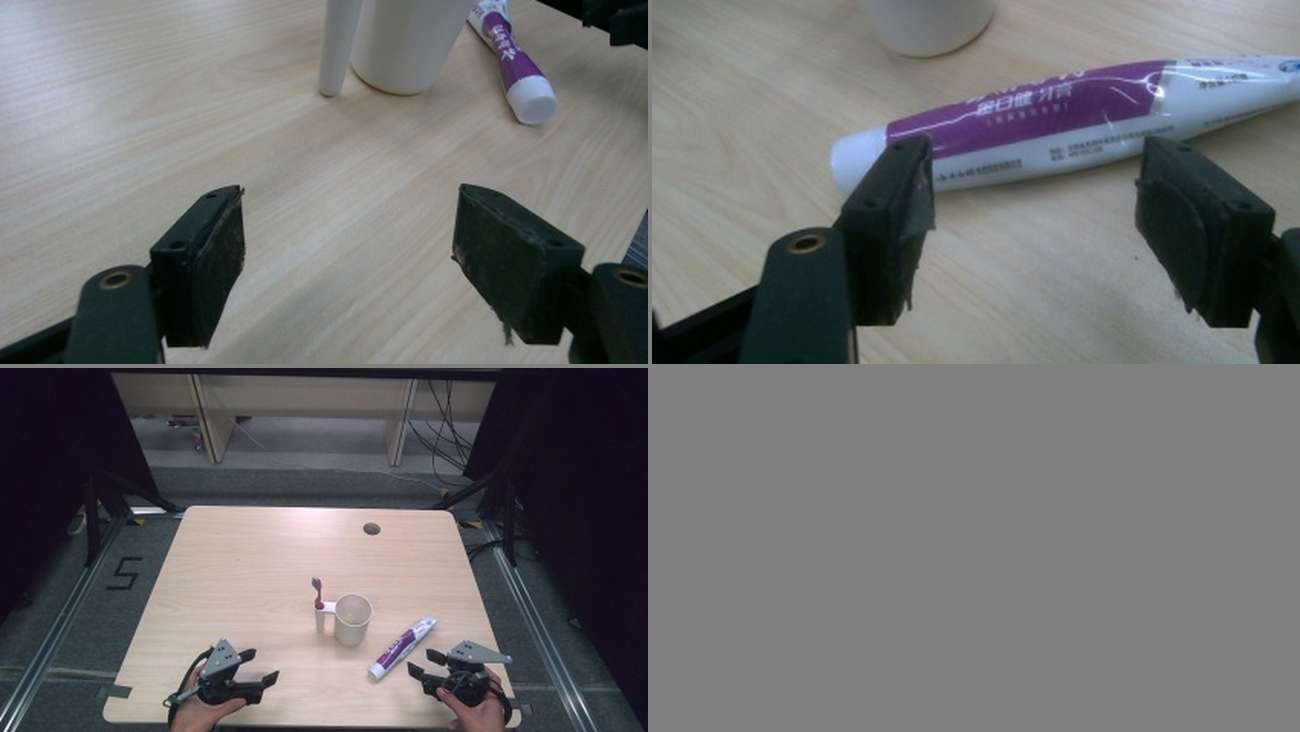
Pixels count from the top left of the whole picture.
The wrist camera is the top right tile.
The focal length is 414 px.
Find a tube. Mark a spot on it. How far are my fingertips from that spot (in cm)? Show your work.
Where the fingertips would meet: at (1030, 160), depth ~ 11.2 cm
Tube: at (1071, 124), depth ~ 15.3 cm
Ahead = object depth - fingertip depth = 15.3 - 11.2 = 4.1 cm
Right of the fingertips ~ 1.8 cm
Down from the fingertips ~ -1.1 cm
Total distance = sqrt(ahead**2 + right**2 + down**2) = sqrt(4.1**2 + 1.8**2 + (-1.1)**2) = 4.6 cm
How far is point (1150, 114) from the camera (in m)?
0.149
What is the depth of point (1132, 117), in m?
0.150
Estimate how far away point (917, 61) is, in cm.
22.1
